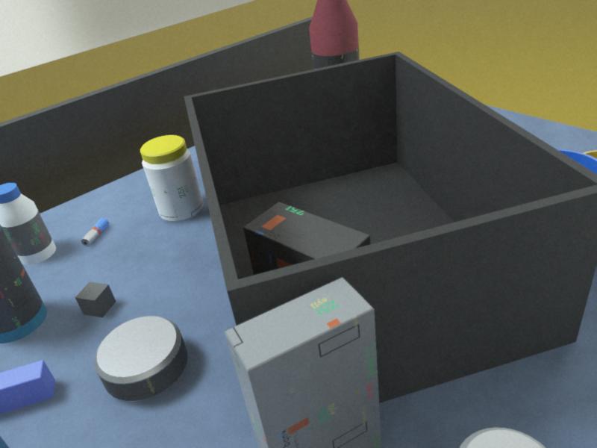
What distance separates the spot at pixel (249, 399) from the camera?
A: 156 millimeters B: 72 millimeters C: 338 millimeters
=> C: 338 millimeters
Which is closer to where the photo was taken from, the spot at pixel (236, 403) or the battery near (95, 232)?
A: the spot at pixel (236, 403) B: the battery near (95, 232)
=> A: the spot at pixel (236, 403)
How much farther into the scene does the bottle near (24, 226) lie than the can near (141, 358)?
A: 181 millimeters B: 83 millimeters
=> A: 181 millimeters
The battery near (95, 232) and the cube near (95, 299): distance?
A: 171 millimeters B: 81 millimeters
=> A: 171 millimeters
From where this photo was taken, how far away is the spot at pixel (180, 405)?
A: 479 millimeters B: 953 millimeters
=> A: 479 millimeters
As seen in the photo, which lies farther from the camera: the cube near (95, 299) or the spot at pixel (242, 225)?
A: the cube near (95, 299) B: the spot at pixel (242, 225)
=> B: the spot at pixel (242, 225)
